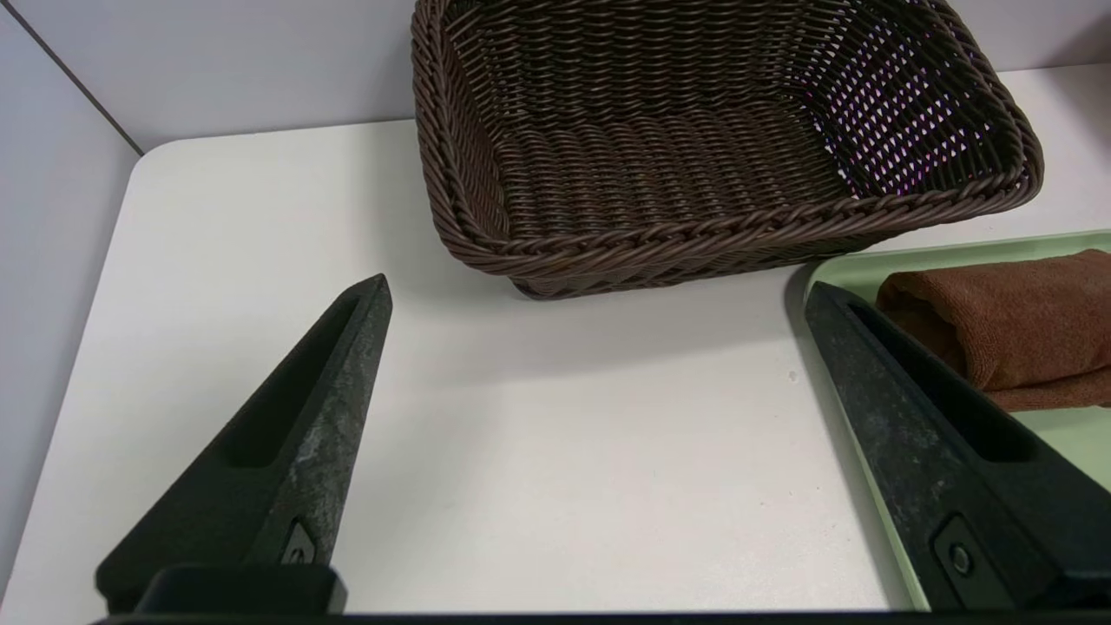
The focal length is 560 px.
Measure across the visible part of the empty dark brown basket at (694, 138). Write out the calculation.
Actual span ≈ 29.8 cm
Edges: (419, 150), (1041, 150)
Span in the image = 1041 − 419 = 622 px
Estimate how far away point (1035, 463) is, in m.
0.074
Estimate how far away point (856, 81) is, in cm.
36.1
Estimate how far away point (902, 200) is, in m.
0.254
